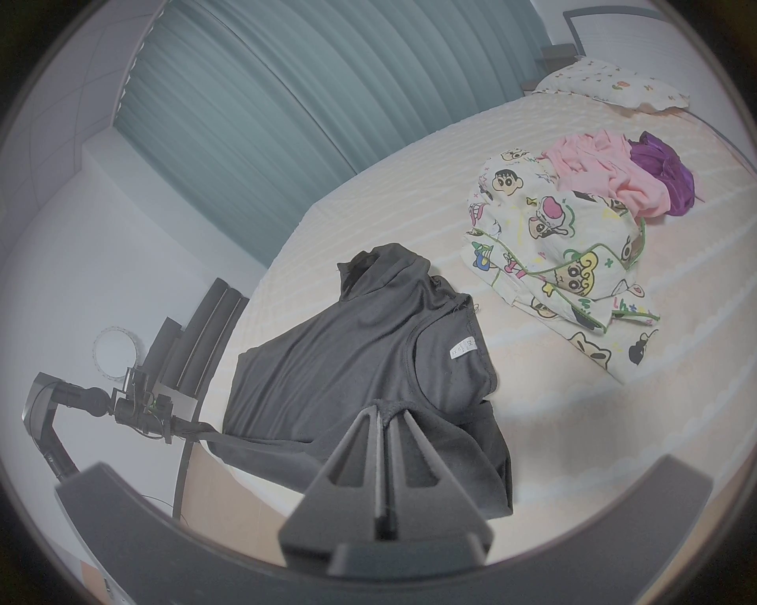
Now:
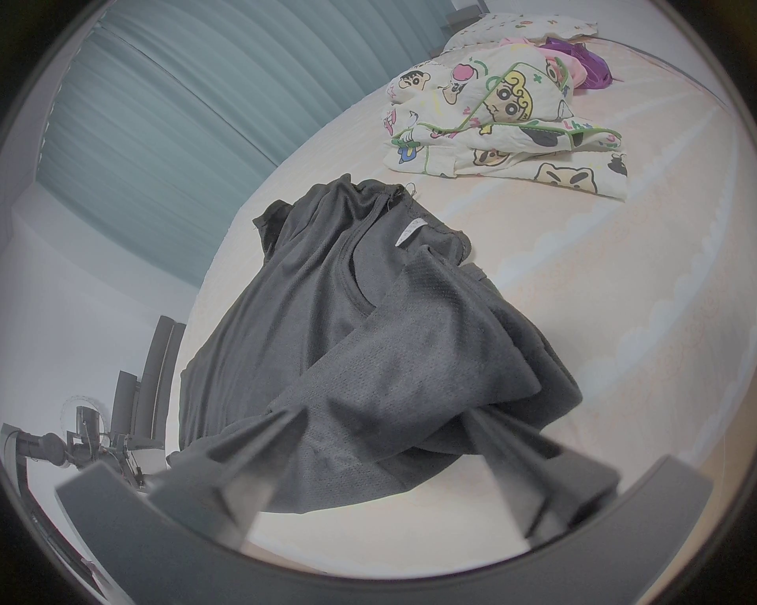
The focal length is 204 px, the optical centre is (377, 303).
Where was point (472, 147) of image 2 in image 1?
[532, 293]
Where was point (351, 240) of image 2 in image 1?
[418, 327]
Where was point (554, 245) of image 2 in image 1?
[549, 403]
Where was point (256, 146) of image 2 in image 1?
[338, 147]
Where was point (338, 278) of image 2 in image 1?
[402, 358]
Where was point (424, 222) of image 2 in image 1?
[475, 346]
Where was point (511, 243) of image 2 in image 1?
[523, 389]
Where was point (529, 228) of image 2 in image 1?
[541, 382]
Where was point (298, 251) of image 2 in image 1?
[374, 314]
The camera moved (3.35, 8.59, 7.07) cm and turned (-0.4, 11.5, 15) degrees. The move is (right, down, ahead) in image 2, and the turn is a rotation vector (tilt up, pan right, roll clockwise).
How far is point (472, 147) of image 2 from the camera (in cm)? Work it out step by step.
In image 1: (532, 293)
Lens distortion: too large to triangulate
Estimated depth ≈ 13.9 cm
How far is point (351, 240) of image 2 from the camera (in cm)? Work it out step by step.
In image 1: (418, 327)
Lens distortion: small
With the camera's turn undone = (418, 327) rotated by (0.4, -11.5, -15) degrees = (381, 319)
Disparity in y = 319 − 240 = 79 px
Pixels from centre = 319 − 303 = 16 px
Depth = (focal length × move down − pixels from centre × move ahead) / disparity = (204 × 8.59 − 16 × 7.07) / 79 = (1752.36 − 113.12) / 79 = 1639.24 / 79 = 20.7 cm
